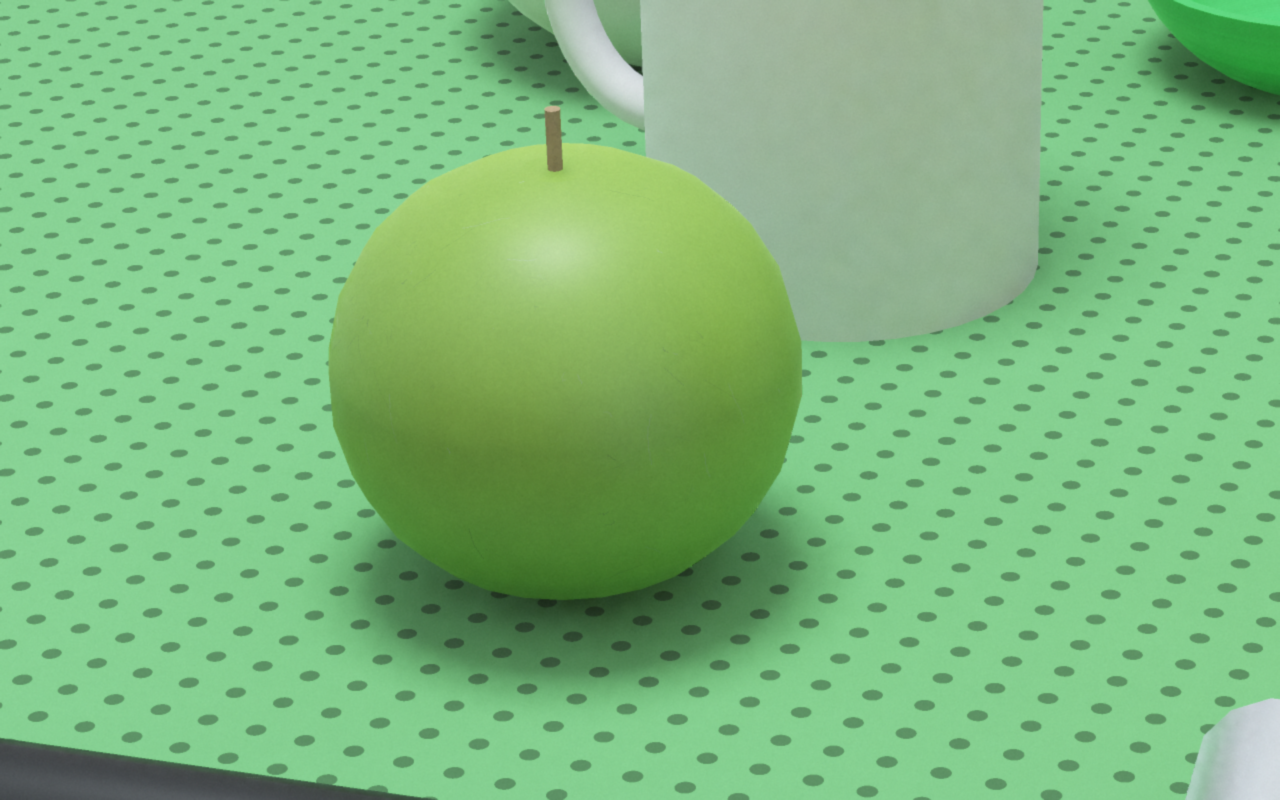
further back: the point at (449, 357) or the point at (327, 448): The point at (327, 448).
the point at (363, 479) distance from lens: 52.3 cm.
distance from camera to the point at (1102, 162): 69.9 cm.
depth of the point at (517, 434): 49.9 cm.
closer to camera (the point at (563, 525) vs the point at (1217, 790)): The point at (1217, 790).
